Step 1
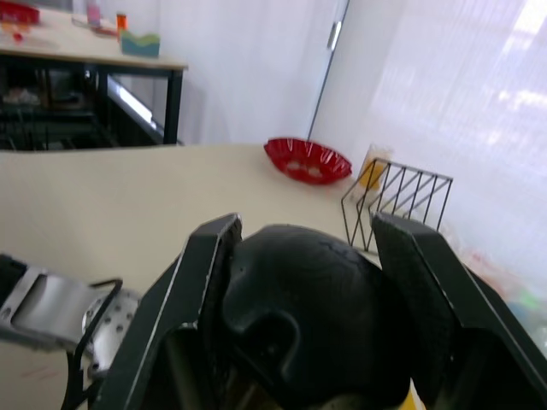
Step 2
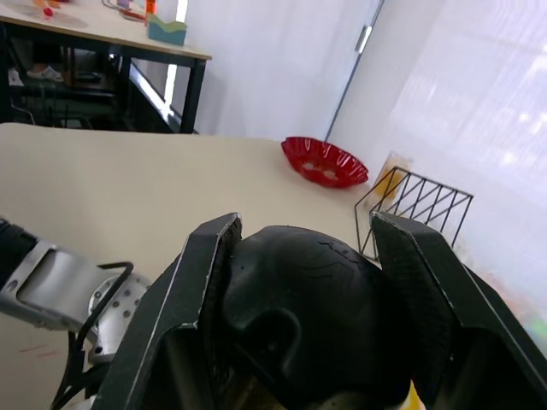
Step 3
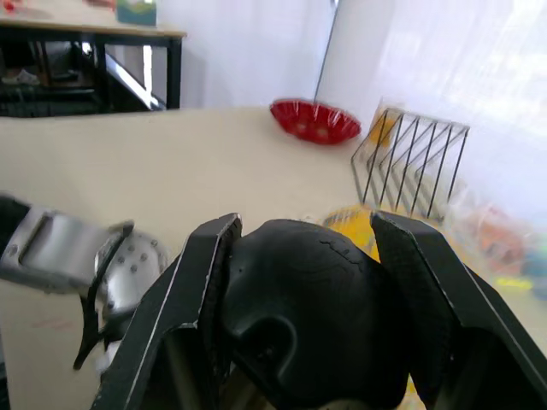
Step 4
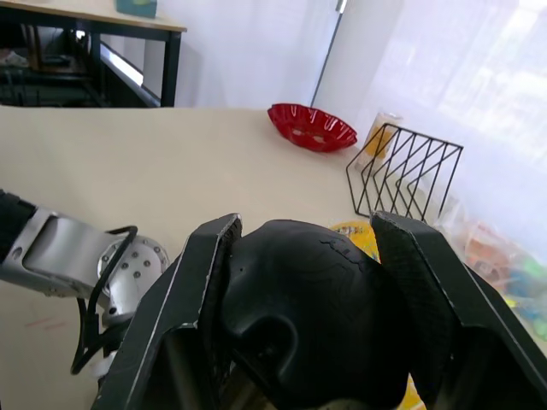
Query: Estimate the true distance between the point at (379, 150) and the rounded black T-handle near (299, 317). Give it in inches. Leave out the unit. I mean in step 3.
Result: 31.7
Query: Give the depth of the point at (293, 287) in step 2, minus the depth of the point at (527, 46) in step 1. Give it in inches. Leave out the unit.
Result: -26.0
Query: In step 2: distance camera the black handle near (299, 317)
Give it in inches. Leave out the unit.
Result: 2.5
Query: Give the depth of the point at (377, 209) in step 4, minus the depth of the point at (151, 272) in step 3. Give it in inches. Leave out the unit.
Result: 15.6
